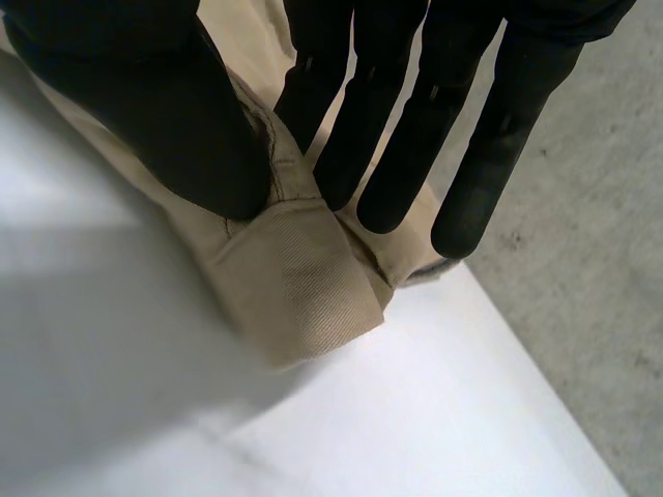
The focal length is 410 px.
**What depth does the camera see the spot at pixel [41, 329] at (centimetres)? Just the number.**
19.1

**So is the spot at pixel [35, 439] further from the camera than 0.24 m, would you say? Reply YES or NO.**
NO

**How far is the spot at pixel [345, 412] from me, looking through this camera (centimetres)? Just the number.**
28.0

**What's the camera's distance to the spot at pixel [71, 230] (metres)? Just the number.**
0.225

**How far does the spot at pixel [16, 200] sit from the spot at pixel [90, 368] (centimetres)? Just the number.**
9.9

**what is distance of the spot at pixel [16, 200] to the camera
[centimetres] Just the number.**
21.5

